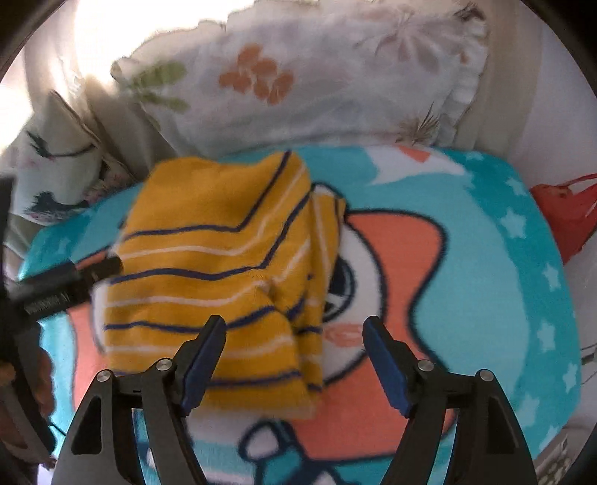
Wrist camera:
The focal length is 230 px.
Q: For my depth test, please say which of pixel <223, 254> and pixel <399, 196> is the farther object. Use a full sentence.
A: Between pixel <223, 254> and pixel <399, 196>, the one lying at greater depth is pixel <399, 196>.
Q: Please determine how far apart pixel <394, 149> and pixel <223, 254> are. (in mm) Use a full sentence.
A: Pixel <394, 149> and pixel <223, 254> sit about 269 millimetres from each other.
Q: Find the depth of pixel <451, 137>. (in mm) Use a full sentence.
A: Measured from the camera, pixel <451, 137> is 281 millimetres away.
Q: Looking at this photo, would you say pixel <111, 328> is nearer to the camera than pixel <394, 149>?
A: yes
Q: Which is nearer to the camera, would you say: pixel <188, 217> or pixel <292, 124>? Use a full sentence.
A: Of the two, pixel <188, 217> and pixel <292, 124>, the one nearest the camera is pixel <188, 217>.
